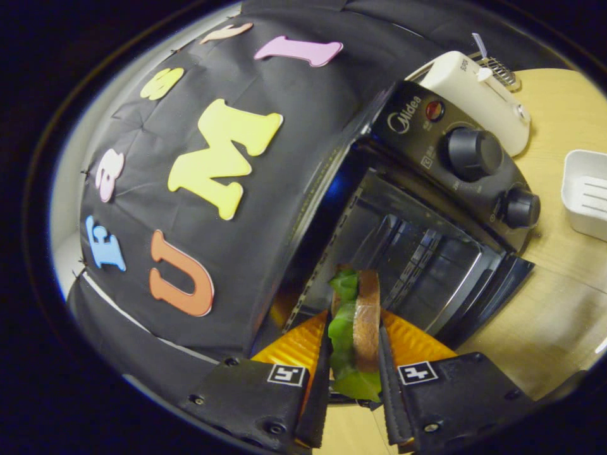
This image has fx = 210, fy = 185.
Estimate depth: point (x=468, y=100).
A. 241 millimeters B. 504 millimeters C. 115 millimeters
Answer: C
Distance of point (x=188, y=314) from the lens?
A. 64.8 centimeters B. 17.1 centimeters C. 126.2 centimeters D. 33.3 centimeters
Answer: A
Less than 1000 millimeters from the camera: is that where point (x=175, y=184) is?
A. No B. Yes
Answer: B
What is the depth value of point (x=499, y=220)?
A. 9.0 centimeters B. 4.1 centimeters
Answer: A
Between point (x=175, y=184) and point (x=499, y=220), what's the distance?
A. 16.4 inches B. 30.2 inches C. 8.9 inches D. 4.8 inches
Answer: B
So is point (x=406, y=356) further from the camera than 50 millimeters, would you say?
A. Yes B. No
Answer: A
